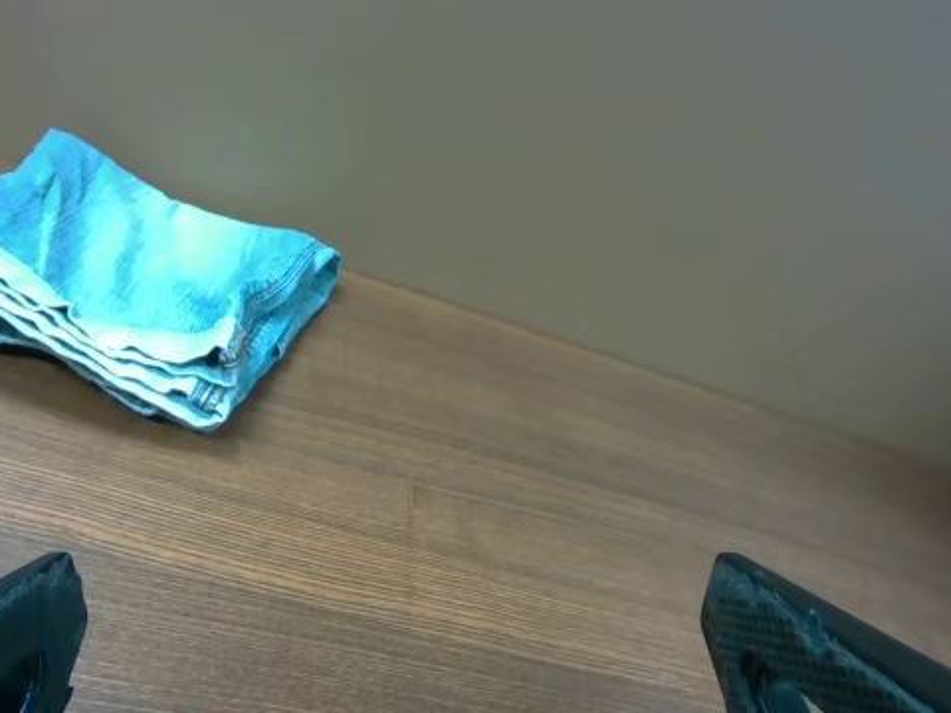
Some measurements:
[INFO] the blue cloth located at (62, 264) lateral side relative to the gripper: left
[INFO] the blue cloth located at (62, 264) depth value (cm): 39
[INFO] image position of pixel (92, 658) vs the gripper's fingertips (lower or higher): lower
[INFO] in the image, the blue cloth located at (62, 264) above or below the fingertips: above
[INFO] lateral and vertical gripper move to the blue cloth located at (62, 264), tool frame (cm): 21 to the left and 5 down
